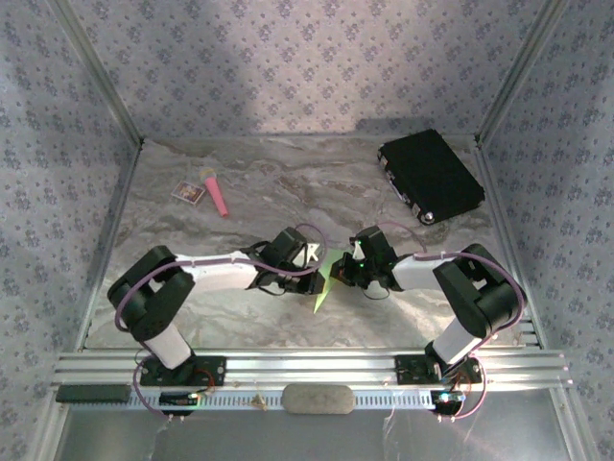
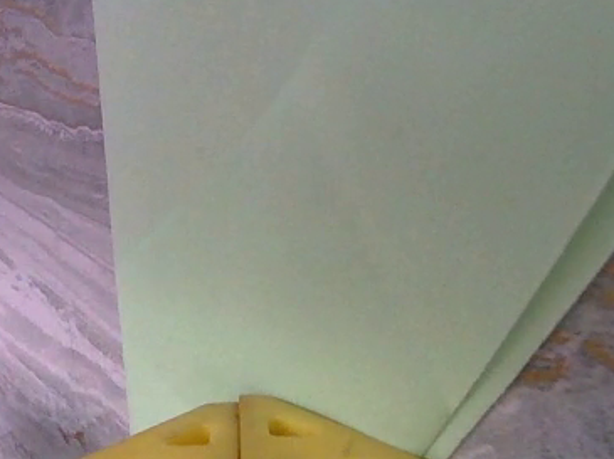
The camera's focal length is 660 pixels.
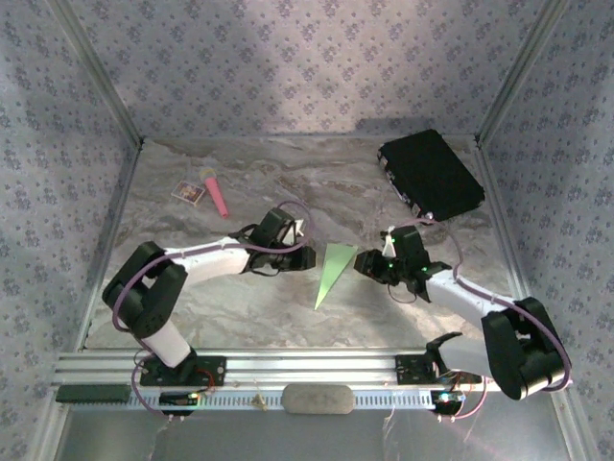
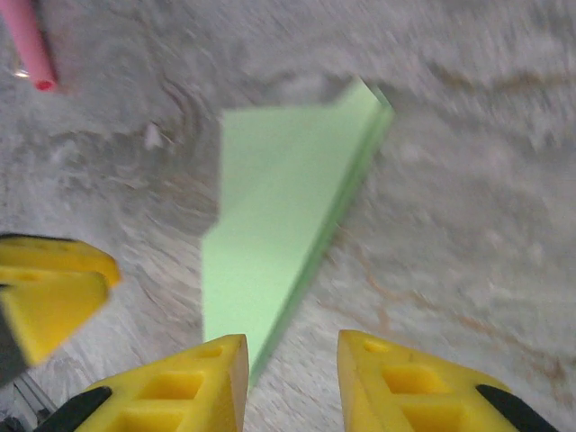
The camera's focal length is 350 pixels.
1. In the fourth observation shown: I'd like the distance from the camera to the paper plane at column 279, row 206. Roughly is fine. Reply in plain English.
About 0.16 m from the camera.
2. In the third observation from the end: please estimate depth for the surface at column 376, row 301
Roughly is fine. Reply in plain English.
It's about 0.08 m away.
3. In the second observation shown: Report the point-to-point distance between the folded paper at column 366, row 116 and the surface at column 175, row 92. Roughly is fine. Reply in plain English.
Roughly 0.03 m.
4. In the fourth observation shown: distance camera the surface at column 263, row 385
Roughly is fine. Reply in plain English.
Looks like 0.18 m.
